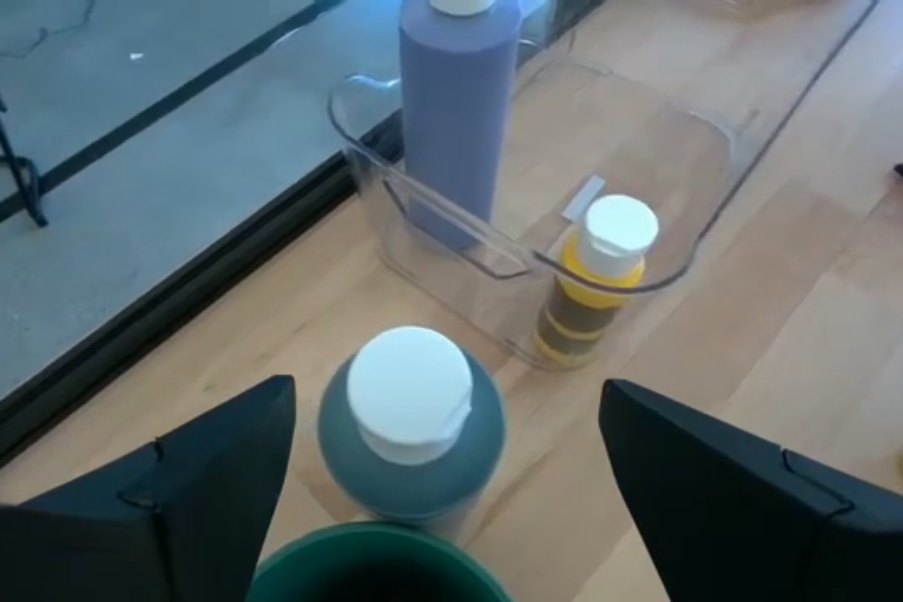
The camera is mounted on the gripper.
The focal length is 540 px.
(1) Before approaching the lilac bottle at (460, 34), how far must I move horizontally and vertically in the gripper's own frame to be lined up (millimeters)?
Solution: right: 14 millimetres, up: 83 millimetres
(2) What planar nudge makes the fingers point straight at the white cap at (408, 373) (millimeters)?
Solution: left: 7 millimetres, up: 1 millimetre
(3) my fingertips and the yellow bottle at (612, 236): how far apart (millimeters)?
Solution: about 128 millimetres
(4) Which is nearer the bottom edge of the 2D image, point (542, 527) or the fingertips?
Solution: point (542, 527)
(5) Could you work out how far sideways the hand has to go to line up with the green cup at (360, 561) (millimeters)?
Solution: left: 21 millimetres
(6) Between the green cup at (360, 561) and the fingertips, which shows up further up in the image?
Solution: the fingertips
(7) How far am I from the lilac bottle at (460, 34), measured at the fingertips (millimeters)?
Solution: about 158 millimetres
